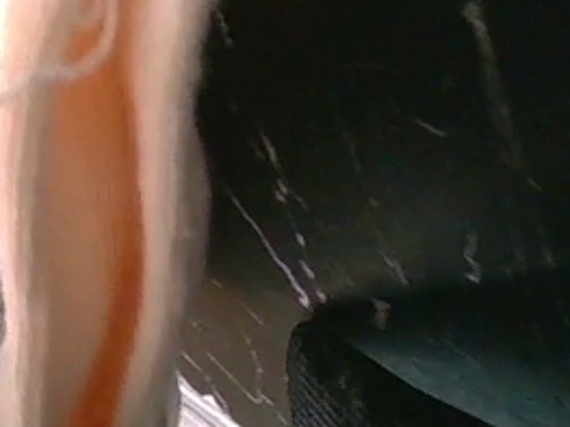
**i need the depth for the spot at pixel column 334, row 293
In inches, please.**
5.3 in

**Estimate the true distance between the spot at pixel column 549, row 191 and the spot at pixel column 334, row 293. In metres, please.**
0.053 m

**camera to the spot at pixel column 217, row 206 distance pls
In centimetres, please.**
14.5 cm

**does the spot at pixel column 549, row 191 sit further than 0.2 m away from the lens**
Nope

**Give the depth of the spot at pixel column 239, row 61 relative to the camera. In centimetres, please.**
11.0 cm

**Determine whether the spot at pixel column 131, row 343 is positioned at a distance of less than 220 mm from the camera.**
Yep

